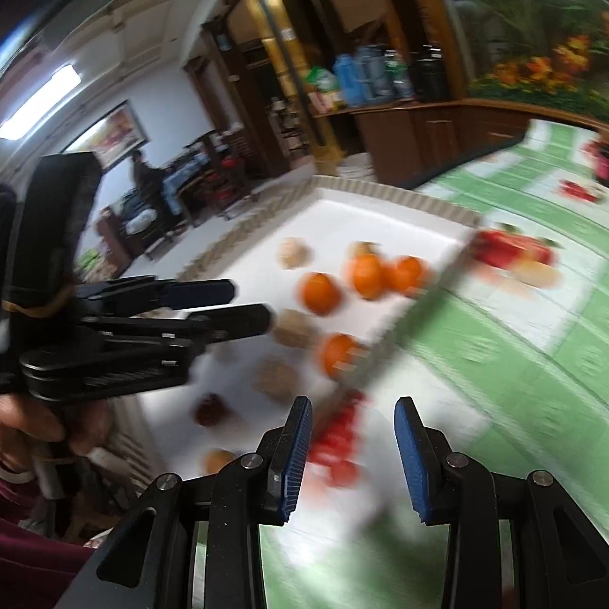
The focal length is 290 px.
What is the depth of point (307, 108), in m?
1.603
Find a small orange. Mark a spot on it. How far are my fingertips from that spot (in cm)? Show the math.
Where the fingertips would meet: at (350, 412), depth ≈ 12.9 cm
Small orange: at (321, 294), depth ≈ 20.7 cm
Forward = object depth − fingertip depth = 20.7 − 12.9 = 7.8 cm
Right of the fingertips ≈ -2.0 cm
Down from the fingertips ≈ -6.4 cm
Total distance = √(forward² + right² + down²) = √(7.8² + (-2.0)² + (-6.4)²) = 10.3 cm
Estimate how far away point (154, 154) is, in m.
3.030
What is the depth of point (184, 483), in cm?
6.5
